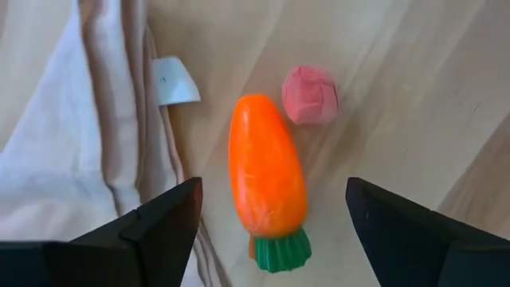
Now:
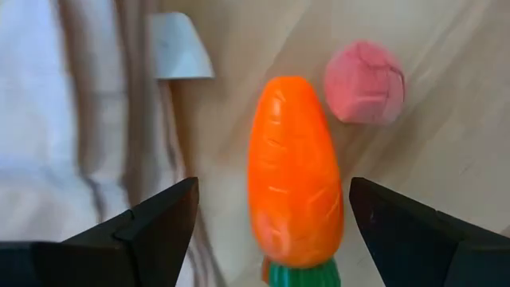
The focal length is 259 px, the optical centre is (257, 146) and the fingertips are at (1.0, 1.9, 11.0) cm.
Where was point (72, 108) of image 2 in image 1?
[98, 130]
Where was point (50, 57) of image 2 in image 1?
[81, 95]
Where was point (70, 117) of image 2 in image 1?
[95, 137]
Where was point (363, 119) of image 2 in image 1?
[308, 120]
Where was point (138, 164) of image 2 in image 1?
[147, 171]
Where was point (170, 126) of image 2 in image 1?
[170, 139]
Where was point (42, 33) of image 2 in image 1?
[76, 80]
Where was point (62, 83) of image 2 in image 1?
[90, 112]
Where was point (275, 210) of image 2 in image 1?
[252, 196]
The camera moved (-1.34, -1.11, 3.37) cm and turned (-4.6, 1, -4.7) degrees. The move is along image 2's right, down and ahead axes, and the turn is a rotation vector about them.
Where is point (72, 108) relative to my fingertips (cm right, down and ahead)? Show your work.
In image 1: (98, 130)
Lens distortion: small
Without the rotation = (98, 130) rotated by (4.6, -1, 4.7) degrees = (93, 95)
Disparity in x = 93 - 72 = 21 px
Pixels from centre = 93 - 257 = -164 px
Depth = (focal length · move right - pixels from centre · move ahead) / disparity = (259 · (-1.34) - (-164) · 3.37) / 21 = (-347.06 - (-552.68)) / 21 = 205.62 / 21 = 9.8 cm
Right of the camera = (x - centre x) · depth / focal length = (72 - 257) · 9.8 / 259 = -7.0 cm
Down from the camera = (y - centre y) · depth / focal length = (108 - 146) · 9.8 / 259 = -1.4 cm
From the fingertips = (right, down, depth) - fingertips = (-7.0, -1.4, 9.8) - (1.0, 1.9, 11.0) = (-8.0, -3.3, -1.2) cm
If I closed now, would that point be between the fingertips? no
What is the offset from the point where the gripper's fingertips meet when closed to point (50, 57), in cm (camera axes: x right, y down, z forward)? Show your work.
In image 1: (81, 95)
Lens distortion: small
Without the rotation = (81, 95) rotated by (4.6, -1, 4.7) degrees = (76, 57)
Disparity in x = 76 - 50 = 26 px
Pixels from centre = 76 - 257 = -181 px
Depth = (focal length · move right - pixels from centre · move ahead) / disparity = (259 · (-1.34) - (-181) · 3.37) / 26 = (-347.06 - (-609.97)) / 26 = 262.91 / 26 = 10.1 cm
Right of the camera = (x - centre x) · depth / focal length = (50 - 257) · 10.1 / 259 = -8.1 cm
Down from the camera = (y - centre y) · depth / focal length = (57 - 146) · 10.1 / 259 = -3.5 cm
From the fingertips = (right, down, depth) - fingertips = (-8.1, -3.5, 10.1) - (1.0, 1.9, 11.0) = (-9.1, -5.4, -0.9) cm
If I closed now, would that point be between the fingertips? no
